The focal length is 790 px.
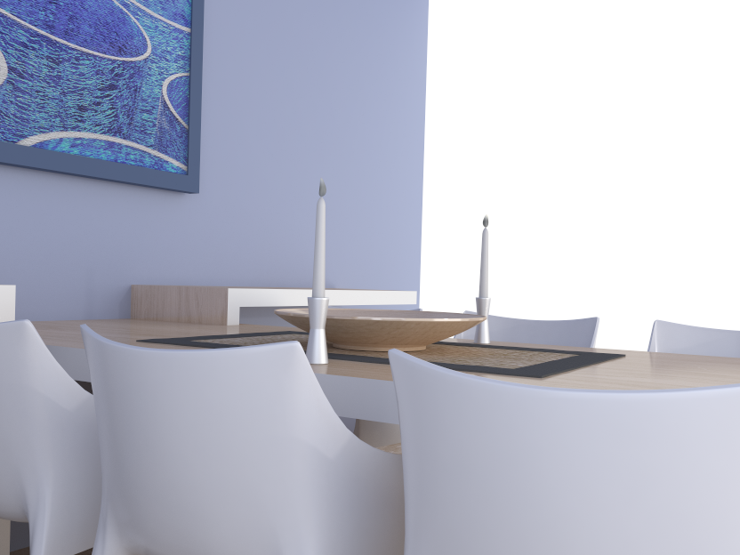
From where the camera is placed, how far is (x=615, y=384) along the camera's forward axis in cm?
128

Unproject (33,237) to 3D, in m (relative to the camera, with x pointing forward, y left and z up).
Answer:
(2.50, 1.06, 0.12)

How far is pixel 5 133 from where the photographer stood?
2.34 meters

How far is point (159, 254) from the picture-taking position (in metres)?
2.95

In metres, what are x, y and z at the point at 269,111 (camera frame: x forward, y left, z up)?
(3.48, 0.44, 0.73)

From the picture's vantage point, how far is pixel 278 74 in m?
3.52

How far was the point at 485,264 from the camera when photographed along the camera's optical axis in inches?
83.2

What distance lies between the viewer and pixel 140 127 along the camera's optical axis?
9.09ft

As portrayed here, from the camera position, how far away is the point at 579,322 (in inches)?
92.8

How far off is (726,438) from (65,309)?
230 centimetres

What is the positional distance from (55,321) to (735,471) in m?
2.24

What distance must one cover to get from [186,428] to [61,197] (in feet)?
5.71

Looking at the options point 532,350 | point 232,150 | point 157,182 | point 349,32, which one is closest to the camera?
point 532,350

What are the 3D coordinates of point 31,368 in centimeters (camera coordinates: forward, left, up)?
(136, 58, -16)

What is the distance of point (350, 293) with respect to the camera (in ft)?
10.6

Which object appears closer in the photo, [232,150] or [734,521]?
[734,521]

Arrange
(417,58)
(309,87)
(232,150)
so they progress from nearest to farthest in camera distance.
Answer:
(232,150), (309,87), (417,58)

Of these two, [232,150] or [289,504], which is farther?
[232,150]

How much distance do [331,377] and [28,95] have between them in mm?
1632

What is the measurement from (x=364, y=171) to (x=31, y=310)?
2050 millimetres

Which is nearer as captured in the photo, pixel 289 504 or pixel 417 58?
pixel 289 504

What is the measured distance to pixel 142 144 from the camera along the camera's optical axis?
2.78m

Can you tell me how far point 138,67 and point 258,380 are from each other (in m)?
2.03
